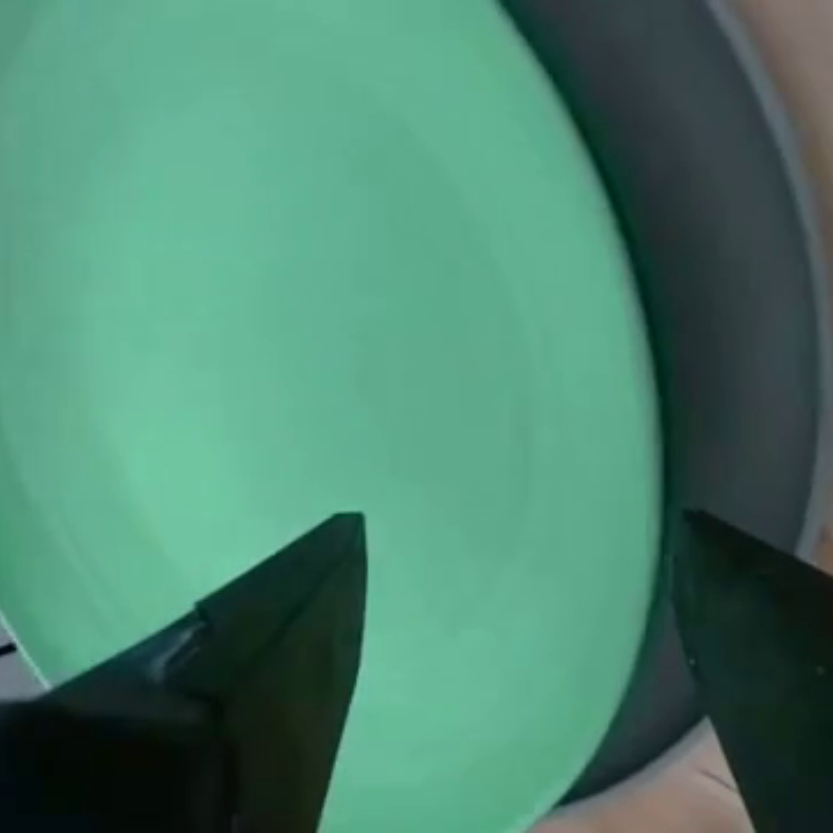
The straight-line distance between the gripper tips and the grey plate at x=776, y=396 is 3 inches.
